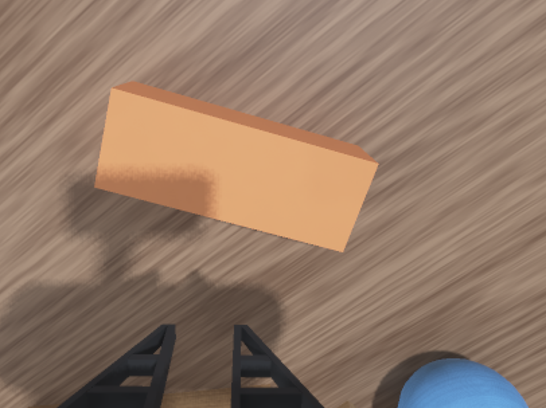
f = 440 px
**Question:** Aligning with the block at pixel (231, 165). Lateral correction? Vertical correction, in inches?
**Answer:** Right by 0.2in, then up by 0.9in

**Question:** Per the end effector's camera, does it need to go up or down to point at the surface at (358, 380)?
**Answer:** Down

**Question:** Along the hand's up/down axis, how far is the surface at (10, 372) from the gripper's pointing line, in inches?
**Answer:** Down by 4.6in

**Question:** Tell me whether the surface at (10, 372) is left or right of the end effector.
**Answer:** Left

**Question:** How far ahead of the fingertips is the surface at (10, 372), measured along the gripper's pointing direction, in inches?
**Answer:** 4.6in

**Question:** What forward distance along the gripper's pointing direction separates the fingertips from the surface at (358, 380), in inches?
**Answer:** 4.7in

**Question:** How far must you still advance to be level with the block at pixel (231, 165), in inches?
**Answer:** 3.3in

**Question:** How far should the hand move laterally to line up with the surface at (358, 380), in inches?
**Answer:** Right by 3.2in

